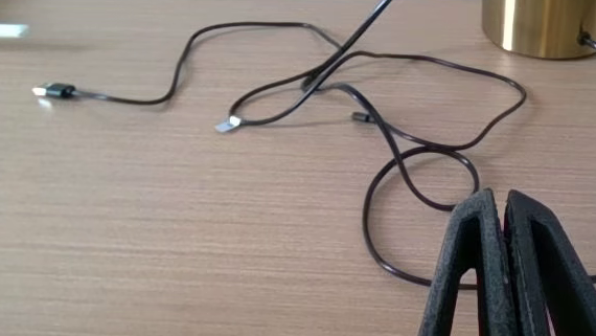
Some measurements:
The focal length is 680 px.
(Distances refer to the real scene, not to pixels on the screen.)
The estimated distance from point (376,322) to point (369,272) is 37 millimeters.
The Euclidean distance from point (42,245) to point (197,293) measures 111 millimeters.
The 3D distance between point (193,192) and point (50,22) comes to 298 millimeters.
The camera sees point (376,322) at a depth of 365 millimeters.
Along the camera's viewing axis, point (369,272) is 394 millimeters out.
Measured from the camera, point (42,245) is 451 millimeters away.
